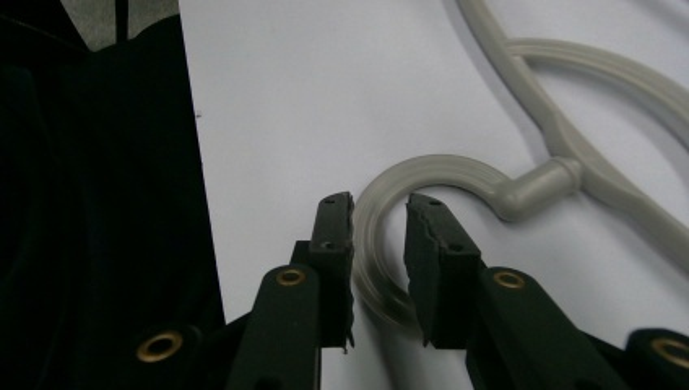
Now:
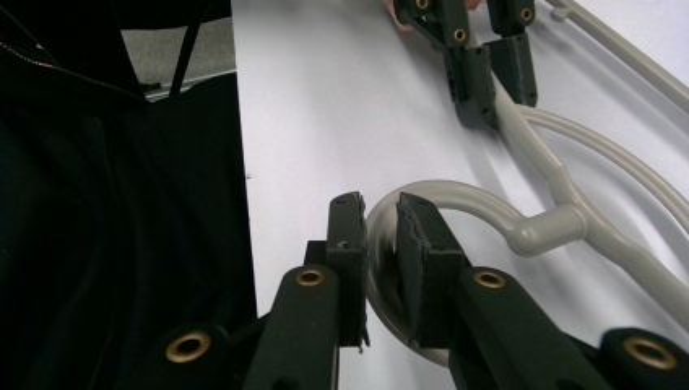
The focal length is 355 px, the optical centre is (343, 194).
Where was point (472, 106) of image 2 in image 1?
moved
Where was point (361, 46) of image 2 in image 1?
out of view
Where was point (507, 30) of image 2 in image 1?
moved
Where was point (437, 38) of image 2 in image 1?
moved
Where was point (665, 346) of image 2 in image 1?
on the gripper
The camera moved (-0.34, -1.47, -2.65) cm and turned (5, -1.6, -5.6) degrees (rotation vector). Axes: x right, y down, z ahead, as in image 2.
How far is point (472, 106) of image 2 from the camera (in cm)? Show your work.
Match in image 1: it moved, so can't triangulate
Estimated depth: about 17.8 cm
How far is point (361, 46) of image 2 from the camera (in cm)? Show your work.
Match in image 1: out of view, so can't triangulate
Estimated depth: about 23.8 cm
